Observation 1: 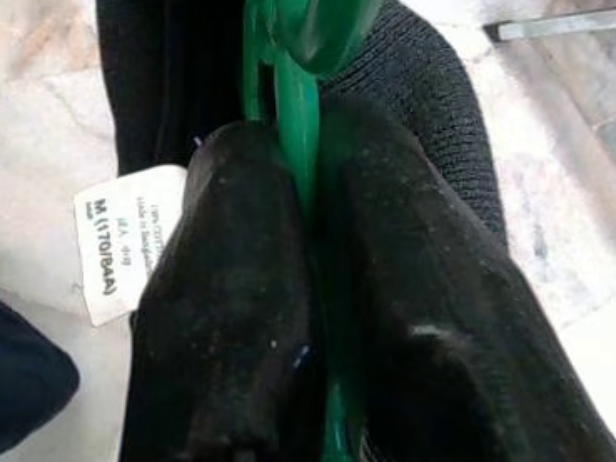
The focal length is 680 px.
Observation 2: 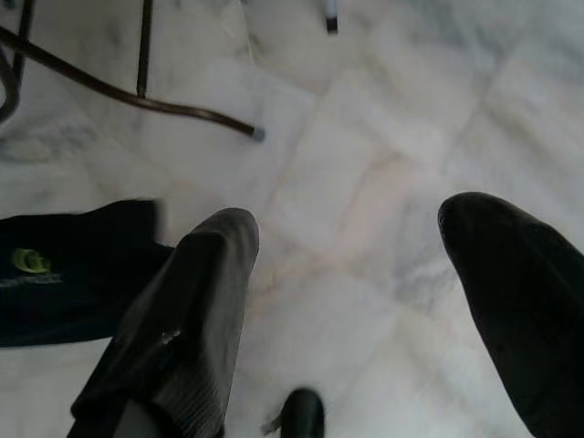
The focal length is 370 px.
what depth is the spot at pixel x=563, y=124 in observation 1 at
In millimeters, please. From where the picture was taken, the spot at pixel x=563, y=124 in observation 1 is about 875 mm away.
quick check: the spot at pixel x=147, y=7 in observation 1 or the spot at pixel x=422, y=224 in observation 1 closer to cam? Weighing the spot at pixel x=147, y=7 in observation 1 against the spot at pixel x=422, y=224 in observation 1 for camera distance, the nearer is the spot at pixel x=422, y=224 in observation 1.
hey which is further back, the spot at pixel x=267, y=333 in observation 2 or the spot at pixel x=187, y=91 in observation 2 Between the spot at pixel x=267, y=333 in observation 2 and the spot at pixel x=187, y=91 in observation 2, the greater distance from the camera belongs to the spot at pixel x=187, y=91 in observation 2.
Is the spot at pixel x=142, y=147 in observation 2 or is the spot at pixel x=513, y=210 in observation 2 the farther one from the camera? In terms of distance to the camera, between the spot at pixel x=142, y=147 in observation 2 and the spot at pixel x=513, y=210 in observation 2 the larger belongs to the spot at pixel x=142, y=147 in observation 2.
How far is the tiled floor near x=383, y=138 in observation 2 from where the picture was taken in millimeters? Looking through the camera, the tiled floor near x=383, y=138 in observation 2 is about 733 mm away.
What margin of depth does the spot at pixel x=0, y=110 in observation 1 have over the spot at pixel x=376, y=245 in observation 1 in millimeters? The depth of the spot at pixel x=0, y=110 in observation 1 exceeds that of the spot at pixel x=376, y=245 in observation 1 by 728 mm.
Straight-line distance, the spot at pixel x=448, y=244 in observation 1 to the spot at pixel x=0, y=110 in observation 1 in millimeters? As the crow flies, the spot at pixel x=448, y=244 in observation 1 to the spot at pixel x=0, y=110 in observation 1 is 842 mm.
